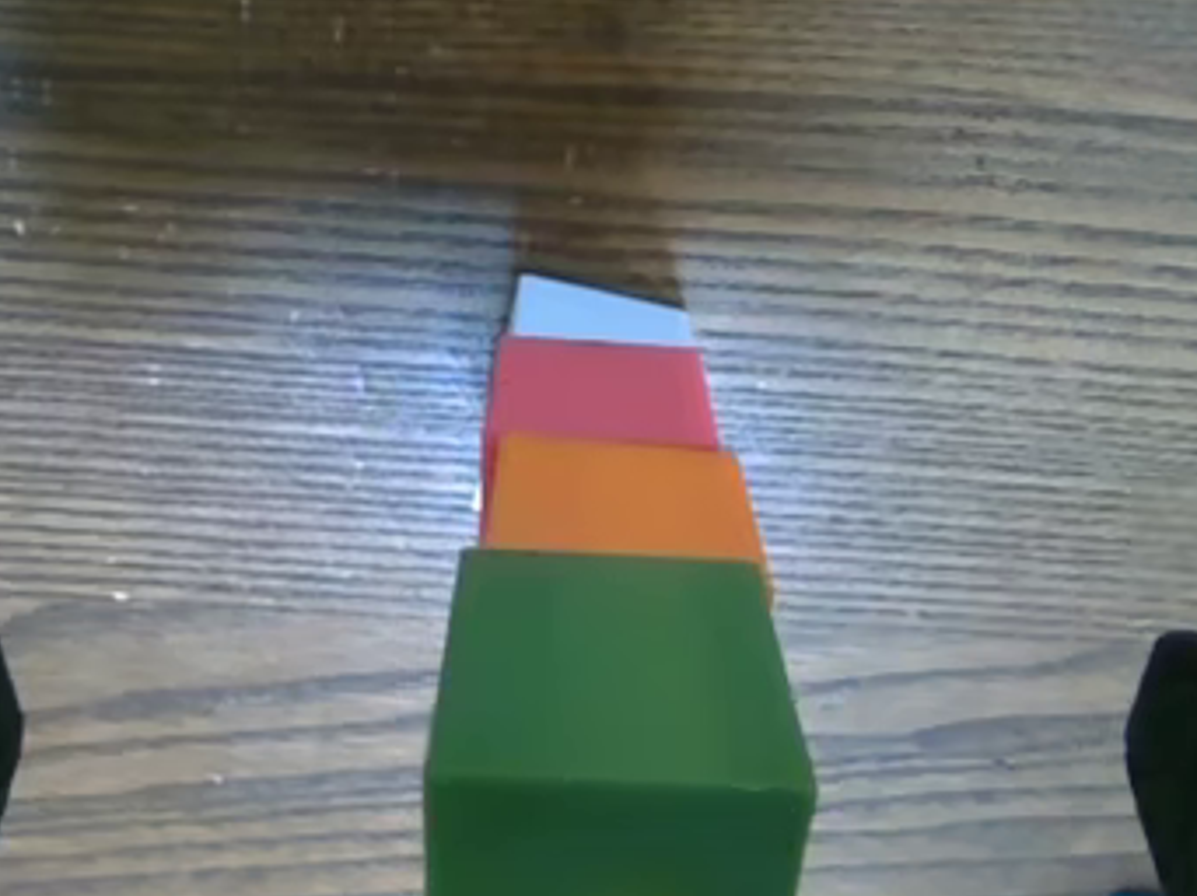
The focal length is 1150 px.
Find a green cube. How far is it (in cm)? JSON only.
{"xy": [621, 792], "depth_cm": 7.6}
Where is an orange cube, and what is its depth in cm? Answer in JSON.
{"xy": [589, 498], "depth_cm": 10.9}
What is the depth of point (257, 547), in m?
0.187
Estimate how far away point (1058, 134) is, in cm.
16.1
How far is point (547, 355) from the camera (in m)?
0.139
